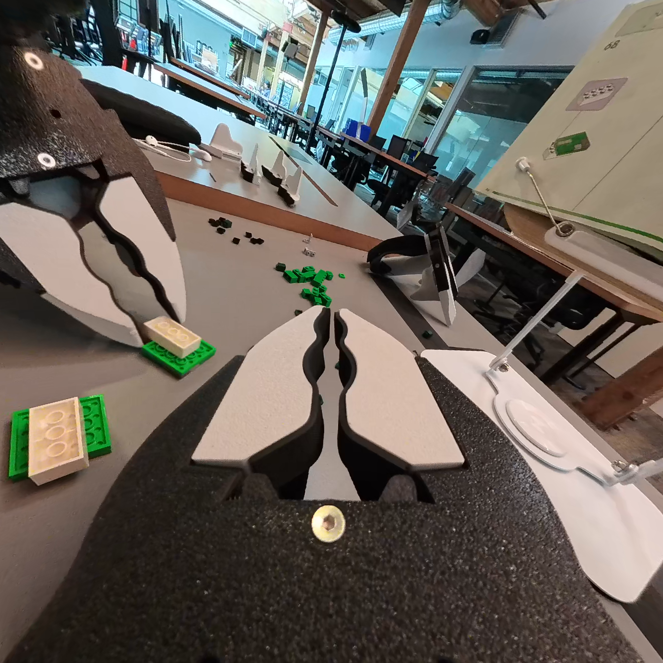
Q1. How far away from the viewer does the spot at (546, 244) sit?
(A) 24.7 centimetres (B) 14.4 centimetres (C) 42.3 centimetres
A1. (A) 24.7 centimetres

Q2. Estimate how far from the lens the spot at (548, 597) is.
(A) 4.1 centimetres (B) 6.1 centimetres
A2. (A) 4.1 centimetres

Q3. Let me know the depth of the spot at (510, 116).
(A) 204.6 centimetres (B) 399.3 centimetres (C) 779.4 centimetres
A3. (B) 399.3 centimetres

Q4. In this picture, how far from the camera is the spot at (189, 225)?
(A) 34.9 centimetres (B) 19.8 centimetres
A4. (A) 34.9 centimetres

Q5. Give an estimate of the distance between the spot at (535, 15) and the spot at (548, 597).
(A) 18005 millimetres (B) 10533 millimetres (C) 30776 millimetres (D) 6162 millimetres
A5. (D) 6162 millimetres

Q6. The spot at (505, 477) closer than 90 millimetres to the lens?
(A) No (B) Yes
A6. (B) Yes

